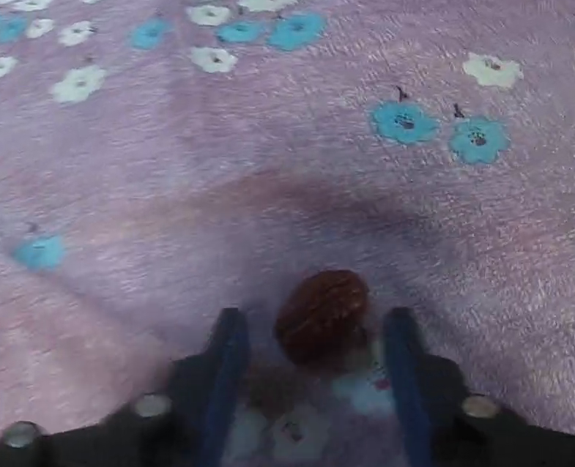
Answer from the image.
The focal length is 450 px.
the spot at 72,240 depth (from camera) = 15 centimeters
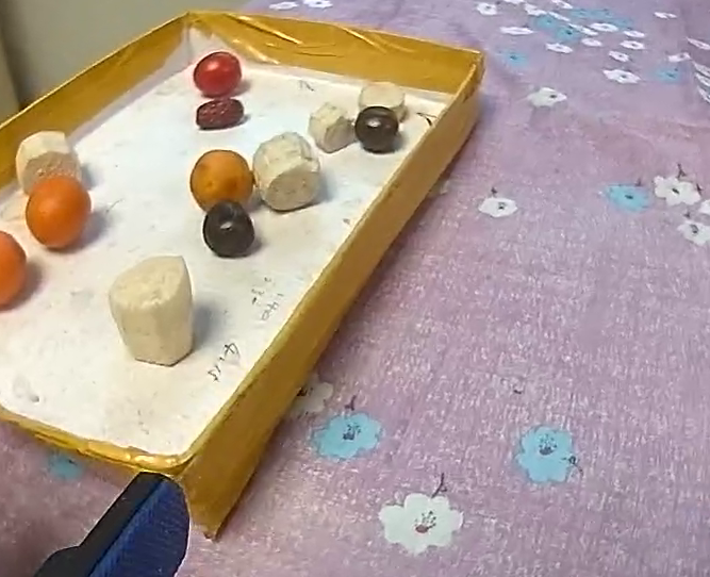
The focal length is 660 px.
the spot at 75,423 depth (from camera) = 23 centimeters
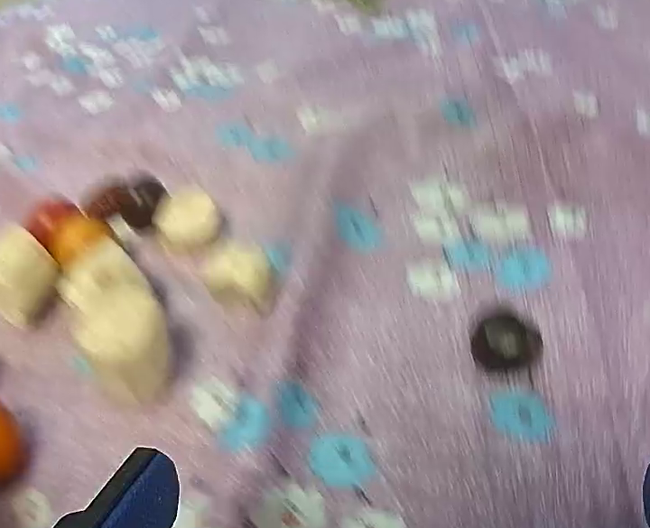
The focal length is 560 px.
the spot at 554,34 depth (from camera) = 43 centimeters
